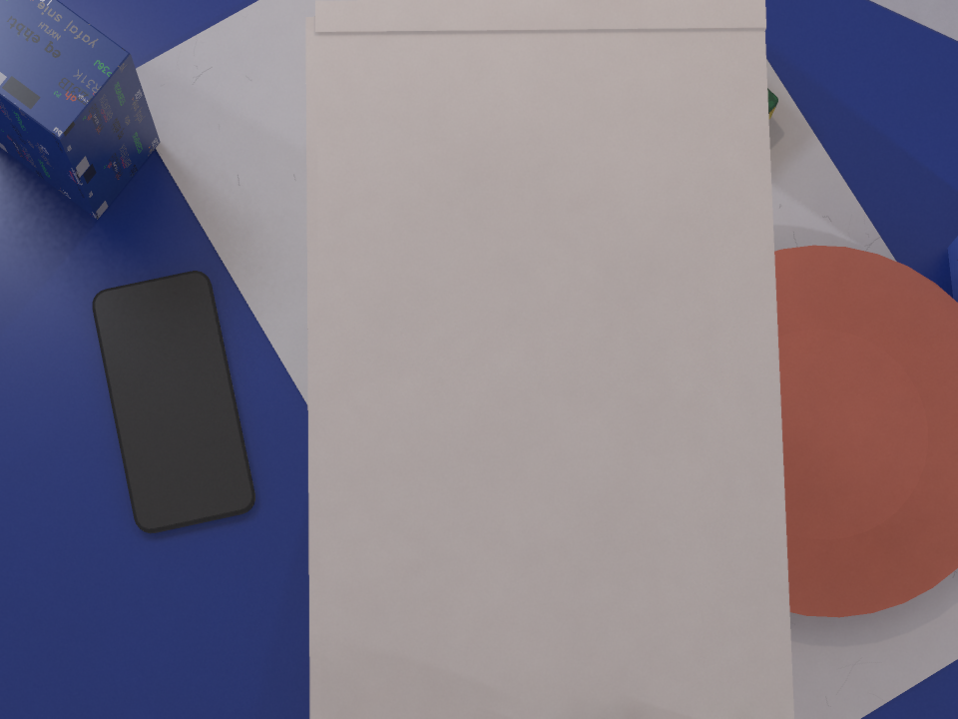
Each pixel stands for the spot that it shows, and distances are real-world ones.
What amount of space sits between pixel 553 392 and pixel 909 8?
1.374 meters

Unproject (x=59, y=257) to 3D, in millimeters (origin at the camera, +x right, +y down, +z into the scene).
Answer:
(-249, -61, 1537)

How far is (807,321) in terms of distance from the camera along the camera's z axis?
1532 millimetres

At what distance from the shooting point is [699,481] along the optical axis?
916mm

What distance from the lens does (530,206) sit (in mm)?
934

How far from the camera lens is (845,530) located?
1.510 metres

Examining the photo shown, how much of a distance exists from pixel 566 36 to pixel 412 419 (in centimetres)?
15.3

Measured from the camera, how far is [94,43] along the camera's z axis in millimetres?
1384

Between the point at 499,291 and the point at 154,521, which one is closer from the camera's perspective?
the point at 499,291

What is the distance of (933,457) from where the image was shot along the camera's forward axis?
4.981 ft

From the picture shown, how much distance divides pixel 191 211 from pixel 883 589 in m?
0.463

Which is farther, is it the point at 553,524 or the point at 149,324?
the point at 149,324

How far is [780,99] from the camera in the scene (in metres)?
1.565

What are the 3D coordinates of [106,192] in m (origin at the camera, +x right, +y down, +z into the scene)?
(-0.218, -0.098, 1.517)

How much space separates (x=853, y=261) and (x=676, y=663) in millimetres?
663

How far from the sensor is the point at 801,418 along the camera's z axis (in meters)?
1.522
